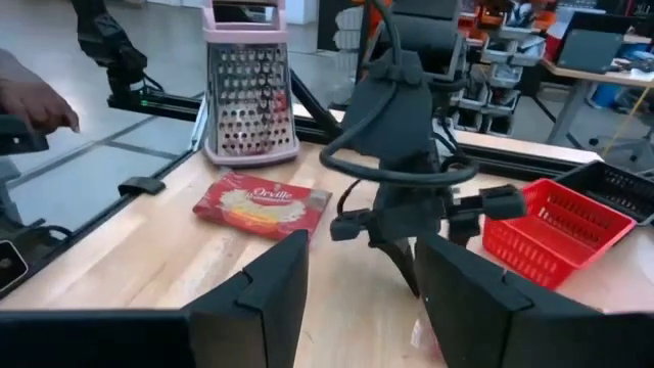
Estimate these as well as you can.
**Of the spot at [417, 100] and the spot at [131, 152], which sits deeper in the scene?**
the spot at [131, 152]

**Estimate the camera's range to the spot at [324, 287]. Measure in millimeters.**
~350 mm

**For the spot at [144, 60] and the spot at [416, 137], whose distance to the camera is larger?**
the spot at [144, 60]

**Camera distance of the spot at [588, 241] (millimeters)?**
~426 mm

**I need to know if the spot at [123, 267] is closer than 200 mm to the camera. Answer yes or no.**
no

